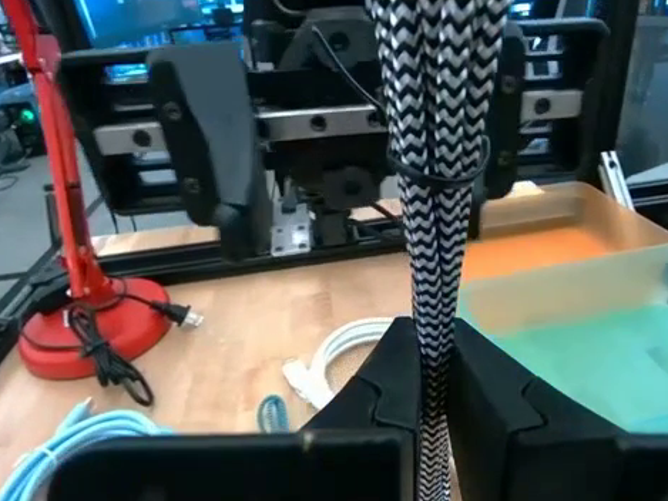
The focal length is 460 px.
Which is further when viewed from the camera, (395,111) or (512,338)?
(512,338)

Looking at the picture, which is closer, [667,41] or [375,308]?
[375,308]

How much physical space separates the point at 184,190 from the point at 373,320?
1.055 feet

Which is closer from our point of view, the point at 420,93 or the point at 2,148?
the point at 420,93

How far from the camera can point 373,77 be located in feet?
0.540

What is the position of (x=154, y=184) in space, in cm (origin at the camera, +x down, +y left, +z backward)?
(-2.6, 6.9, -18.8)

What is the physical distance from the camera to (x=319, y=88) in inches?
6.49

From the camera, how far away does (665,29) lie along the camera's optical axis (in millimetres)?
1547

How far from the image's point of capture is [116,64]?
0.152 m

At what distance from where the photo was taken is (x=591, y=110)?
6.38 inches

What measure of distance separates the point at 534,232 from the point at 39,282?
63.7cm

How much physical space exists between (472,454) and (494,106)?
0.114 m

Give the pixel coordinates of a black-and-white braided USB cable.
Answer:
(439, 121)

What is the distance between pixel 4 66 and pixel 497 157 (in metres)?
5.431

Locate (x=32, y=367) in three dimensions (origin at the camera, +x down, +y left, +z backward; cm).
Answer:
(11.4, 29.1, -47.7)

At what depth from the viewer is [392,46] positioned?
6.2cm

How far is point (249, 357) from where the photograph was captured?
0.467 m

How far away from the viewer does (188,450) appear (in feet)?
0.120
